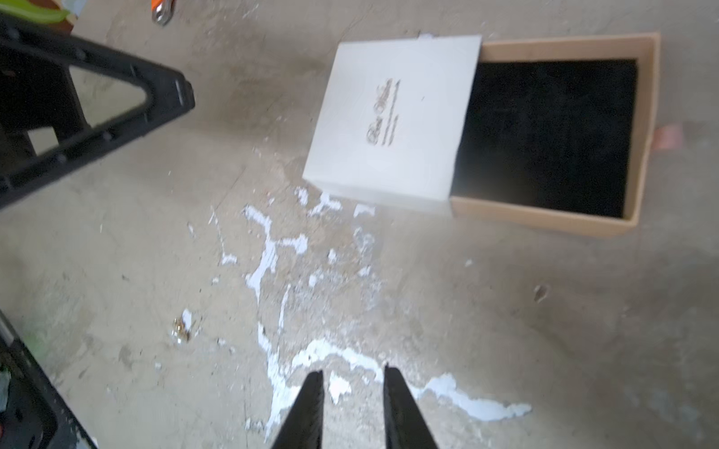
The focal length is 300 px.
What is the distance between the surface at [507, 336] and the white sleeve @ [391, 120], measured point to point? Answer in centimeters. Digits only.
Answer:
12.8
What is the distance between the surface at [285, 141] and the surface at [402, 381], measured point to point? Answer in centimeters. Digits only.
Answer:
20.5
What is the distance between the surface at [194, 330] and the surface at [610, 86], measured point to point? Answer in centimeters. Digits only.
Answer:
30.9
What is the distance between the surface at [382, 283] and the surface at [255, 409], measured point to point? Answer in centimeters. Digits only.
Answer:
12.1
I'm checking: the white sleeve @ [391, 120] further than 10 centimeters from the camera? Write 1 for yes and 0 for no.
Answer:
1
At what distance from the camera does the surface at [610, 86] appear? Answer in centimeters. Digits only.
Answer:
15.4
